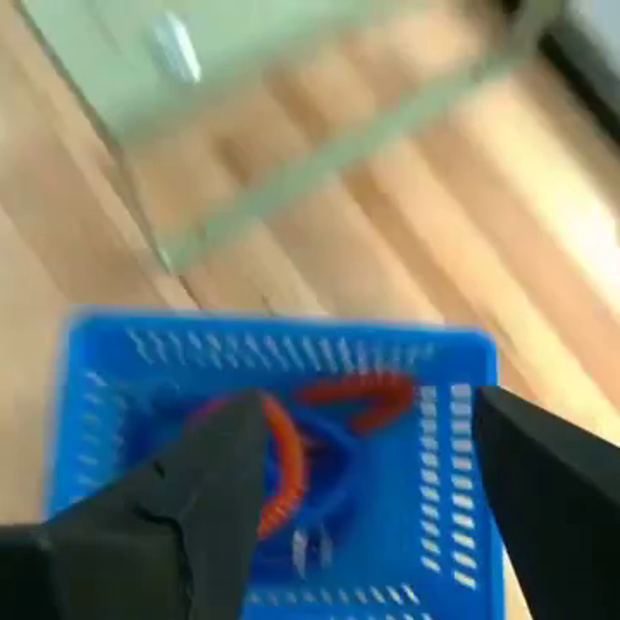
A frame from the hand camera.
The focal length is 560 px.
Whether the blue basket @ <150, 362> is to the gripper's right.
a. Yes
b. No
b.
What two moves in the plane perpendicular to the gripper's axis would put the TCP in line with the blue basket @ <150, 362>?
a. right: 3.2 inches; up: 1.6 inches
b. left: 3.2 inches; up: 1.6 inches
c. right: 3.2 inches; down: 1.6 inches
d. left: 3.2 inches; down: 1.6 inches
d.
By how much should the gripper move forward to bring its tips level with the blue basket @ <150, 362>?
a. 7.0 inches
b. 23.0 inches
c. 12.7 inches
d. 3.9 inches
d.
